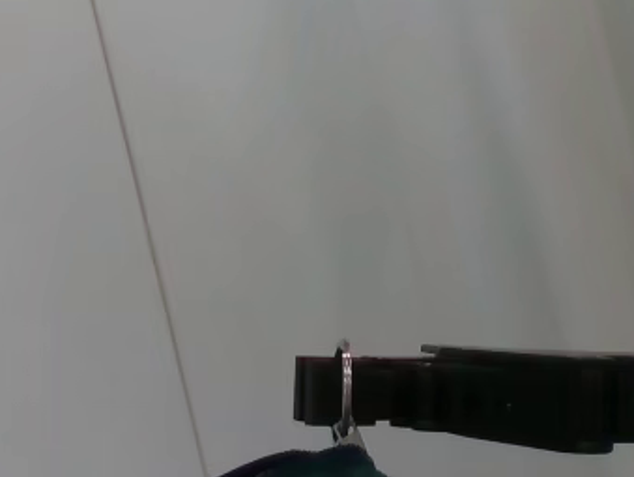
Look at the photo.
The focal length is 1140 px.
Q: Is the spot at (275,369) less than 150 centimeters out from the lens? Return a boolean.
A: True
